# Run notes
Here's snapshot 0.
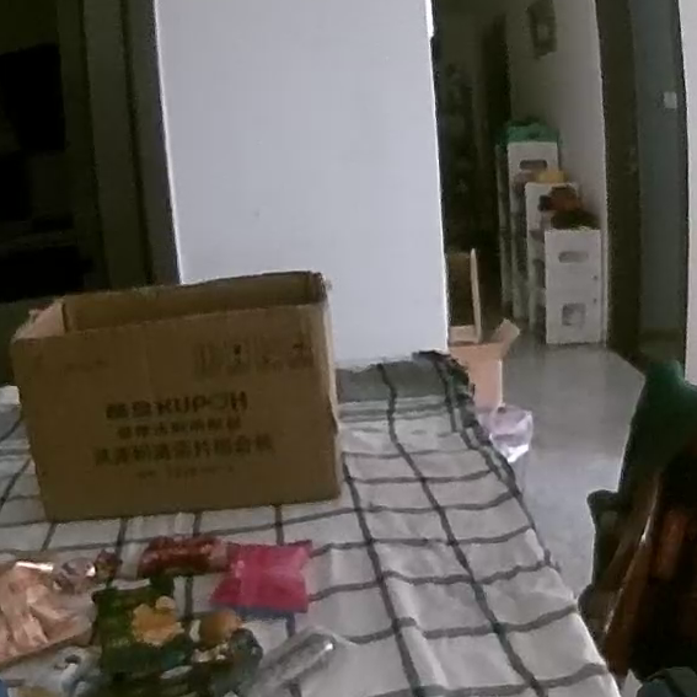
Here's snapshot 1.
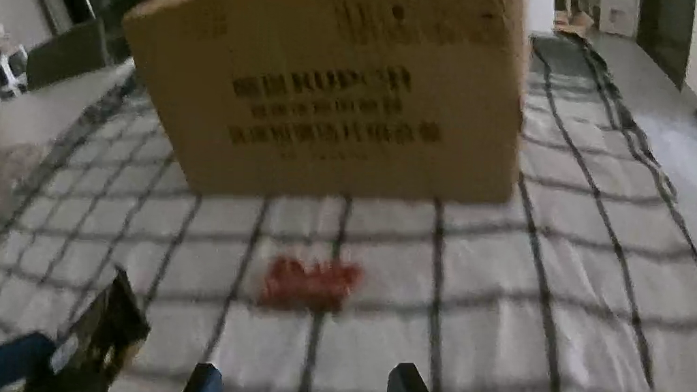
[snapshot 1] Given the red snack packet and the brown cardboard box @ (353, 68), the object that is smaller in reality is the red snack packet.
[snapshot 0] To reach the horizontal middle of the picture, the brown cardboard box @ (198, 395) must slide right.
